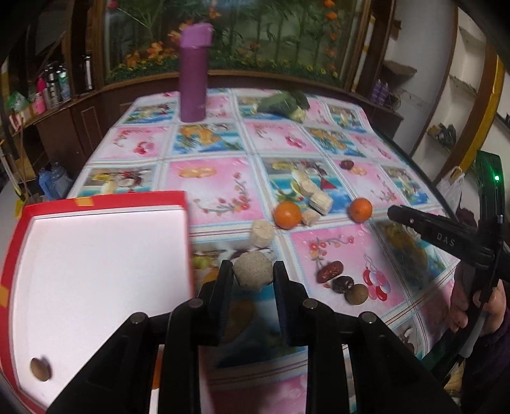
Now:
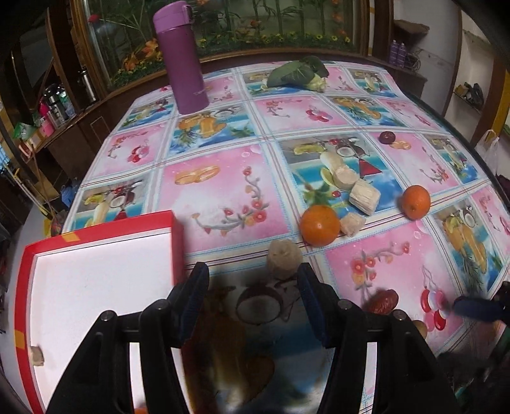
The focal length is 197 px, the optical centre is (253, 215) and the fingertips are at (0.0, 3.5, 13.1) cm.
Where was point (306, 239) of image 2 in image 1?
[278, 223]
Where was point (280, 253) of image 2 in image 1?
[260, 227]
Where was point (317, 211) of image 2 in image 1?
[287, 204]
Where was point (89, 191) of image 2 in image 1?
[97, 170]
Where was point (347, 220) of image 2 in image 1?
[307, 214]
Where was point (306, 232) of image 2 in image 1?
[278, 218]
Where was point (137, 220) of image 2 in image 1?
[154, 195]
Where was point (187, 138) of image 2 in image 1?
[188, 142]
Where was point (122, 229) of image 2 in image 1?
[138, 201]
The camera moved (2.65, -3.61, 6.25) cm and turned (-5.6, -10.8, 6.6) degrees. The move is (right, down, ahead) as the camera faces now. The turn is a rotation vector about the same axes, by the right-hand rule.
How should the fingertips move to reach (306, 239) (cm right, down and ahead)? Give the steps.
Same point in image 1: (278, 223)
Lens distortion: small
With the camera's turn undone = (278, 223) rotated by (5.6, 10.8, -6.6) degrees = (317, 198)
Parallax in y = 198 - 239 = -41 px
Pixels from centre = 198 - 215 = -17 px
Depth = (focal length · move down - pixels from centre · move ahead) / parallax = (197 · (-3.61) - (-17) · 6.25) / (-41) = (-711.17 - (-106.25)) / (-41) = -604.92 / (-41) = 14.8 cm
Right of the camera ≈ 4.2 cm
Down from the camera ≈ 1.8 cm
Offset = (right, down, depth) - fingertips = (4.2, 1.8, 14.8) - (0.0, 3.5, 13.1) = (4.2, -1.7, 1.7) cm
Is that point where the fingertips would close? no
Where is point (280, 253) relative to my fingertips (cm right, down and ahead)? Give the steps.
Same point in image 1: (260, 227)
Lens distortion: small
With the camera's turn undone = (260, 227) rotated by (5.6, 10.8, -6.6) degrees = (298, 205)
Parallax in y = 205 - 253 = -48 px
Pixels from centre = 205 - 215 = -10 px
Depth = (focal length · move down - pixels from centre · move ahead) / parallax = (197 · (-3.61) - (-10) · 6.25) / (-48) = (-711.17 - (-62.5)) / (-48) = -648.67 / (-48) = 13.5 cm
Right of the camera = (x - centre x) · depth / focal length = (280 - 253) · 13.5 / 197 = 1.9 cm
Down from the camera = (y - centre y) · depth / focal length = (253 - 215) · 13.5 / 197 = 2.6 cm
Offset = (right, down, depth) - fingertips = (1.9, 2.6, 13.5) - (0.0, 3.5, 13.1) = (1.9, -0.9, 0.4) cm
Is that point where the fingertips would close? maybe
